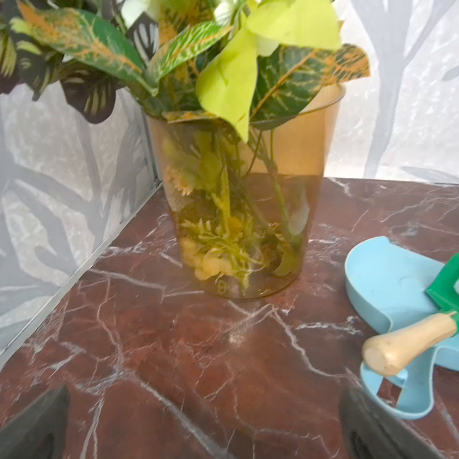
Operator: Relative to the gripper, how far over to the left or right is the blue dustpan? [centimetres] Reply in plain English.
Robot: 19.4 centimetres right, more or less.
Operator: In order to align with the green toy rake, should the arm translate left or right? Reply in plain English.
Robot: My answer: right.
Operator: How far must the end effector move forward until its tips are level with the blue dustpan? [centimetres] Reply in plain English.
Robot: I'd say 17.7 centimetres.
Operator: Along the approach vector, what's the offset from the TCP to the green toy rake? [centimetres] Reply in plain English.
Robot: That'd be 5.8 centimetres.
